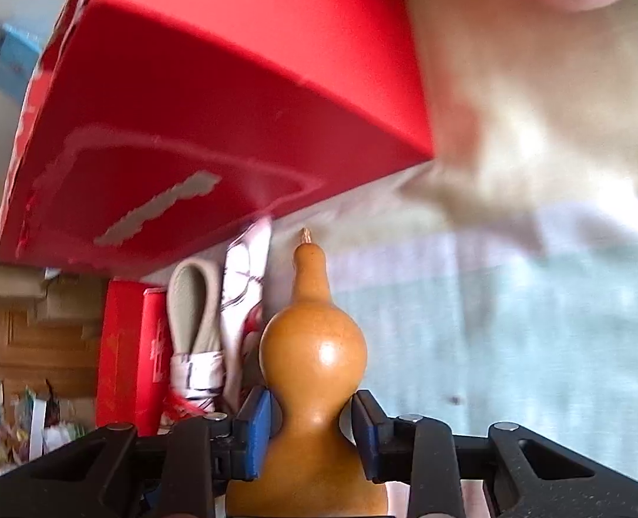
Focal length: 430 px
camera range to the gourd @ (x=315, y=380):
12.1 centimeters
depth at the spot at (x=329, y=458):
11.3 centimeters
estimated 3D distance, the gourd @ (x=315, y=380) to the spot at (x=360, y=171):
9.7 centimeters
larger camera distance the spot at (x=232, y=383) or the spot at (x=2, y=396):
the spot at (x=2, y=396)
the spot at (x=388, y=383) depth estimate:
16.9 centimeters
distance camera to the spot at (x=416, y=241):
16.9 centimeters
